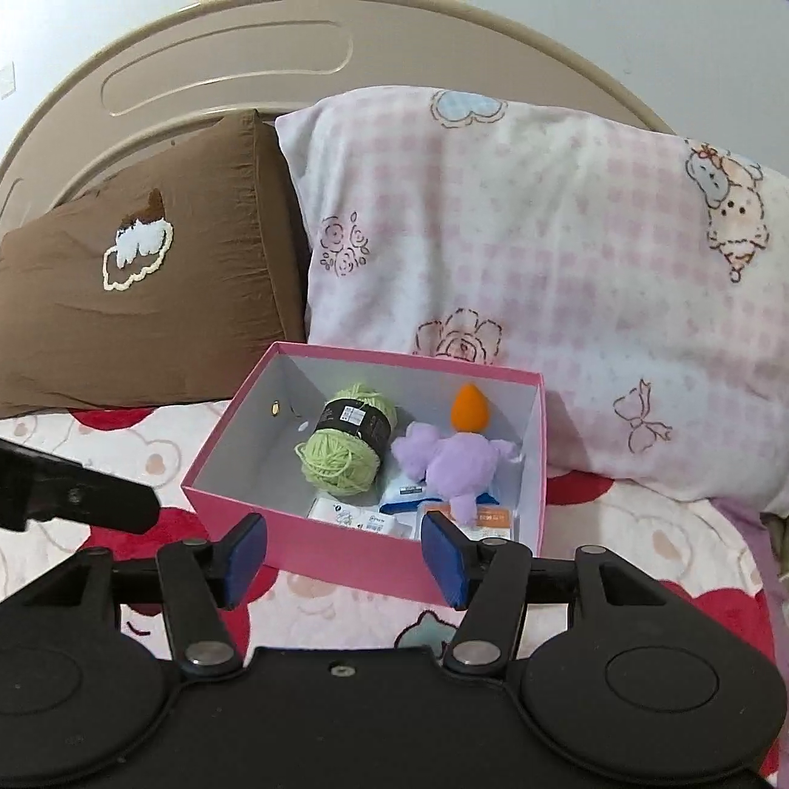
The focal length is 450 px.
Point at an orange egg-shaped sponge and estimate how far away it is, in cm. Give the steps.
Location: (470, 406)
Endpoints: (470, 383), (470, 431)
Size in the image = 431 - 383 = 48 px
True size ≈ 4.8 cm
Distance from the camera = focal length × true size / size in the image = 450 × 4.8 / 48 = 45.0 cm
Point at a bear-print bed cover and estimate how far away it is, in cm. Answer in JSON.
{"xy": [716, 544], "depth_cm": 34.0}
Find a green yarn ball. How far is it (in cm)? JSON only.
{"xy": [338, 464], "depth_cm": 41.1}
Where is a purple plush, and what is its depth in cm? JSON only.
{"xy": [457, 467], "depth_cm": 40.2}
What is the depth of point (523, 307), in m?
0.420
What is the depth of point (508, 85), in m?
0.369
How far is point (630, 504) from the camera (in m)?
0.403
